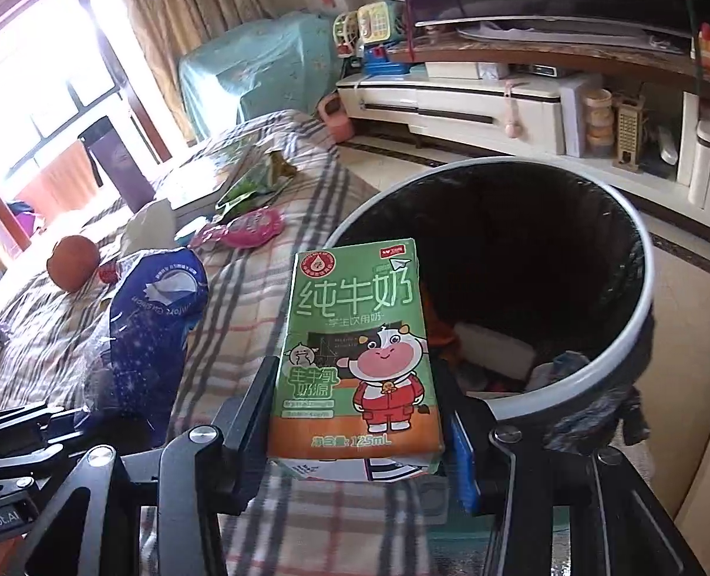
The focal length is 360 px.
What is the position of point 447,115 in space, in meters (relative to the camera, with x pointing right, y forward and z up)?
(0.338, 1.183, 0.624)

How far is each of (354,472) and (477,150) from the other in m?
1.333

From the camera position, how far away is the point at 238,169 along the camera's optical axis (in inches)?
17.83

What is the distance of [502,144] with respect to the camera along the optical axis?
1.063 m

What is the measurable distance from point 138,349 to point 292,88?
176.5 cm

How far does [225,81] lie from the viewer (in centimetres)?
158.9

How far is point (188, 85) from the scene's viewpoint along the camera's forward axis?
188.4cm

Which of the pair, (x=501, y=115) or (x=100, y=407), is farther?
(x=501, y=115)

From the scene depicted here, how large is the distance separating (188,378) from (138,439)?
9.8 centimetres

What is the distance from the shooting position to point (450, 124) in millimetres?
1203

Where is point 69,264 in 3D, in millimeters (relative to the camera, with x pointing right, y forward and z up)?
(-434, 422, 30)

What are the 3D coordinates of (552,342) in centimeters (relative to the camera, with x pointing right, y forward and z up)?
(17.0, 27.7, -4.8)

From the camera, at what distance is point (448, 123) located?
1.205 metres

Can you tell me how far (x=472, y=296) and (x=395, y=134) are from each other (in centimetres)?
144.1

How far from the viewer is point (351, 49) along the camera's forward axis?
148.6cm

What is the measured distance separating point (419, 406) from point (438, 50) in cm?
128.9

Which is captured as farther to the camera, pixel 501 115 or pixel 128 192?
pixel 501 115

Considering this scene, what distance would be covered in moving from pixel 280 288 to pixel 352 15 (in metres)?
1.708

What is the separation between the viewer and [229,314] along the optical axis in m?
0.267

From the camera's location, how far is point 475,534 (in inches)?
11.23

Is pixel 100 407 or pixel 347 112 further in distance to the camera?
pixel 347 112

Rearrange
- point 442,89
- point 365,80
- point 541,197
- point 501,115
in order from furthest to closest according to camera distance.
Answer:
point 365,80 → point 442,89 → point 501,115 → point 541,197

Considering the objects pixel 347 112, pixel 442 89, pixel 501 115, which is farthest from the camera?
pixel 347 112
